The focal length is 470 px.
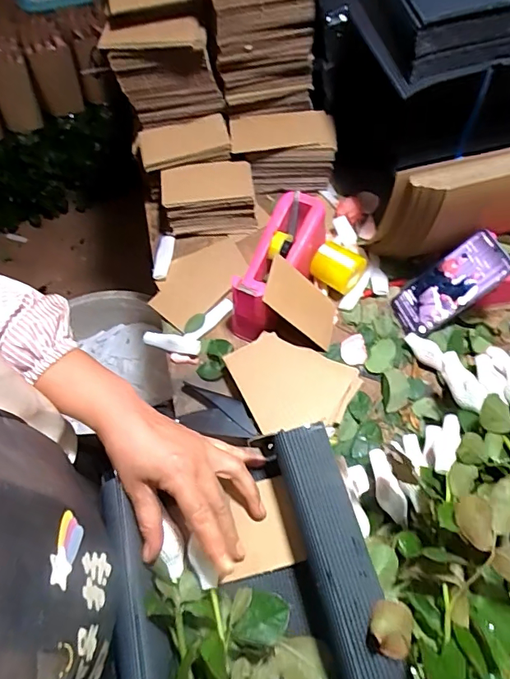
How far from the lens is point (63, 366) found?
444mm

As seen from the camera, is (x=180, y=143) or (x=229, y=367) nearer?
(x=229, y=367)

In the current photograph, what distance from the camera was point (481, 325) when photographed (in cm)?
66.2

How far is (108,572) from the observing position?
35.2 cm

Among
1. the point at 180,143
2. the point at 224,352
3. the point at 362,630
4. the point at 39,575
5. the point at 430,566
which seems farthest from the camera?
the point at 180,143

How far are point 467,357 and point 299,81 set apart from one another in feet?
1.634

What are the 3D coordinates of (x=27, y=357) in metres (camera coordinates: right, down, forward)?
(-0.208, 0.016, 0.432)

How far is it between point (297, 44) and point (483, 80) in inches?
12.15

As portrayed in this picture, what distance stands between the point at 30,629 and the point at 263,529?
23.5 centimetres

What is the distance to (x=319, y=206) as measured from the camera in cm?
66.6

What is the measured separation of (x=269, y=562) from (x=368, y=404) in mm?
262

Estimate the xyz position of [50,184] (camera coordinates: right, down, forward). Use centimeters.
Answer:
(-82.2, -62.3, 189.5)

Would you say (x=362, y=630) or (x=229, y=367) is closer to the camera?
(x=362, y=630)

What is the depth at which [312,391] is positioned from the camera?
0.614 meters

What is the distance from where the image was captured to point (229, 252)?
30.97 inches

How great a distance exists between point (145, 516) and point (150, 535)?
0.68 inches

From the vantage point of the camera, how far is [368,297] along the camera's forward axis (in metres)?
0.703

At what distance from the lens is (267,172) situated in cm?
78.5

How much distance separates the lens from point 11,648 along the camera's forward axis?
240 mm

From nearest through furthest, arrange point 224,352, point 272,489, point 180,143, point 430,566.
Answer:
point 430,566, point 272,489, point 224,352, point 180,143

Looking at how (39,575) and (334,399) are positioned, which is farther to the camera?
(334,399)

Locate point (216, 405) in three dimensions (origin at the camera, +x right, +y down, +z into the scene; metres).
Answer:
(-0.051, 0.087, 0.623)

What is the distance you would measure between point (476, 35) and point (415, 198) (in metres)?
0.169
